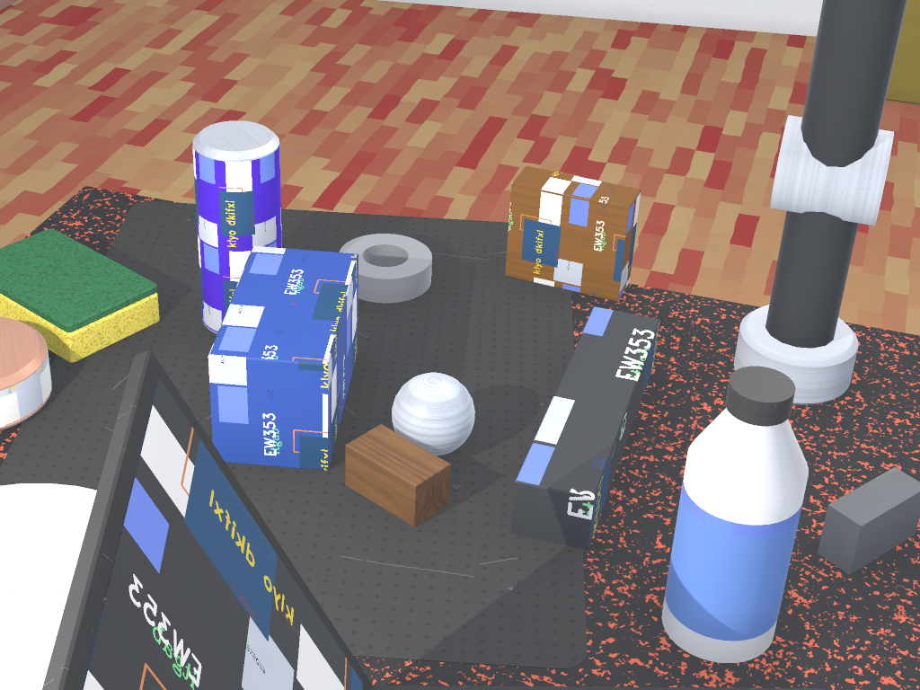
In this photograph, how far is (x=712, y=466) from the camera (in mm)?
685

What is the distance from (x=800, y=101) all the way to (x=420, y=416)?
8.834 ft

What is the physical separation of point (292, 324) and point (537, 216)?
0.787 feet

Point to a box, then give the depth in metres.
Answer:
[571, 233], 1.010 metres

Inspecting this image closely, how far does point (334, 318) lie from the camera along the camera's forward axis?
84.9 cm

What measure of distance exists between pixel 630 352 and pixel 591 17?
9.734ft

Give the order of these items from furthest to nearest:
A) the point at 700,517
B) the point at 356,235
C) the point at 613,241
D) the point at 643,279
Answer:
the point at 643,279 > the point at 356,235 > the point at 613,241 > the point at 700,517

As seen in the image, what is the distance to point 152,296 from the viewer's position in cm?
96.0

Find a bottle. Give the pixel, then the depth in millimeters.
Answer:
(737,523), 686 millimeters

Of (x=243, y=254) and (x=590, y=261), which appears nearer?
(x=243, y=254)

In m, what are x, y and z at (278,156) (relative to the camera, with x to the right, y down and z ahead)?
(-0.112, -0.116, 0.911)

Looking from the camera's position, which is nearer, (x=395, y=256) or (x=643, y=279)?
(x=395, y=256)

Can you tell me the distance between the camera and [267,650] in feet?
1.936

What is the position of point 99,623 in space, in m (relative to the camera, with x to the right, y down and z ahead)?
(-0.114, 0.088, 0.469)

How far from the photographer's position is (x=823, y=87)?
823mm

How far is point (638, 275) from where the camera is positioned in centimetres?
263.4

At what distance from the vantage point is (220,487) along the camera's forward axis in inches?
23.87

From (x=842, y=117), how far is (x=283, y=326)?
0.335 m

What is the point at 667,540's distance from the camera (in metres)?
0.811
